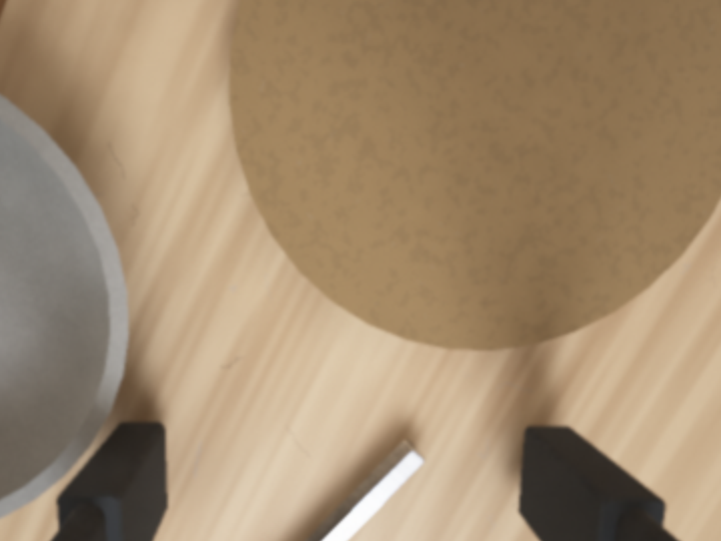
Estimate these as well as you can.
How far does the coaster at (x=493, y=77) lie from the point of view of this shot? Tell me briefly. Estimated at 0.112 meters.
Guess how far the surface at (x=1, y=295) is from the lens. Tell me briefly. I'd say 0.102 meters.
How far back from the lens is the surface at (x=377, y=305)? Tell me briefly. That's 0.114 meters.
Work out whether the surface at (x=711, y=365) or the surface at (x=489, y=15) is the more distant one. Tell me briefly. the surface at (x=711, y=365)
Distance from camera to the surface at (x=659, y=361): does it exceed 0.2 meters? no
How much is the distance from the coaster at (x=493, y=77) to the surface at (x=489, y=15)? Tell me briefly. That's roughly 0.011 meters.
